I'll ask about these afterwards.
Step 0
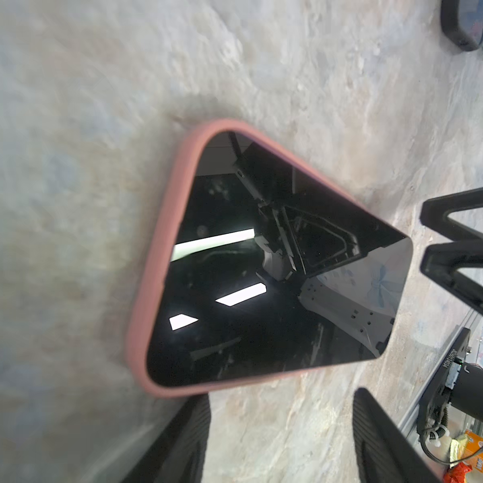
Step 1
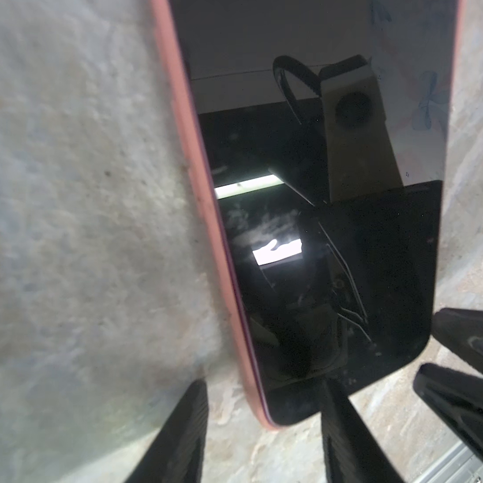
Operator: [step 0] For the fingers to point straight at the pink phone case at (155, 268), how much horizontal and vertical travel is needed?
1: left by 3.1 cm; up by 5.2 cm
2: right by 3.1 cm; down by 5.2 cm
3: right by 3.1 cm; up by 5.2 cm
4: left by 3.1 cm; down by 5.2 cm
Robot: 1
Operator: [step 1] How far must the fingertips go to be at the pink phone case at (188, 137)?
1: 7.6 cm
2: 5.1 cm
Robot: 1
